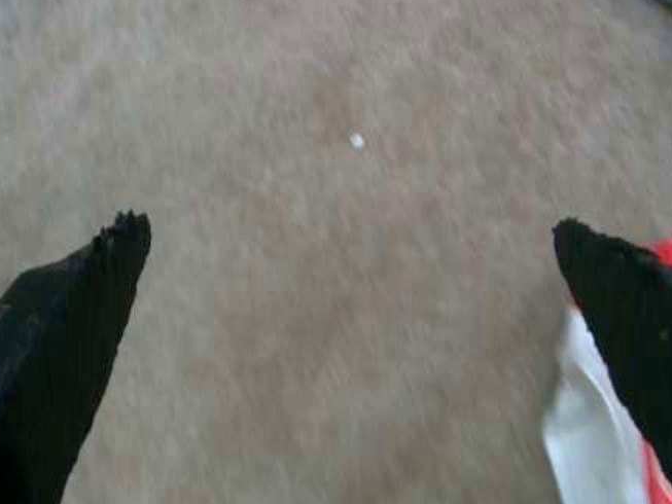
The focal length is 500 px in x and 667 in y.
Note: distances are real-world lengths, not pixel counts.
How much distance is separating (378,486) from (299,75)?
204 mm

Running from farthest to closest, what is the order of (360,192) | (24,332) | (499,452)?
(360,192) → (499,452) → (24,332)

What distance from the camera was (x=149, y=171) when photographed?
1.080ft

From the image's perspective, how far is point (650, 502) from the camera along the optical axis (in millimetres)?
213

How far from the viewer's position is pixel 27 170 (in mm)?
342

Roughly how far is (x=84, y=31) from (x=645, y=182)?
395 mm

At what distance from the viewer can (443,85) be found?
32.4cm

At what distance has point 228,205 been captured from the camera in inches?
12.36

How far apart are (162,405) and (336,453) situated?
0.100 meters

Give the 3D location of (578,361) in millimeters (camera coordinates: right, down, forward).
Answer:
(113, 38, 240)

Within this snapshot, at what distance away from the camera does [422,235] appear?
0.293 metres

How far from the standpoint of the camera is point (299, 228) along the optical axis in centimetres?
30.3

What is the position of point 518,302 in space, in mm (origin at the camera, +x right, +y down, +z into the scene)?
(97, 20, 274)

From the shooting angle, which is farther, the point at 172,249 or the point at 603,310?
the point at 172,249

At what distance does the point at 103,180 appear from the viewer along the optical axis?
1.088ft

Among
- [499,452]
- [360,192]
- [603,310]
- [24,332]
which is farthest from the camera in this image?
[360,192]

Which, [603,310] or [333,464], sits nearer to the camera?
[603,310]

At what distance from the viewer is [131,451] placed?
27.1 centimetres

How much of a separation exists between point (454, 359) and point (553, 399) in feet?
0.163

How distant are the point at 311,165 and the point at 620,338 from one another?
23.1cm

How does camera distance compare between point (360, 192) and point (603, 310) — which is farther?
point (360, 192)

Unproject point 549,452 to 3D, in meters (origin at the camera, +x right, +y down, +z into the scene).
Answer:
(0.102, 0.072, 0.247)

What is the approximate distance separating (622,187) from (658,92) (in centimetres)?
5.7
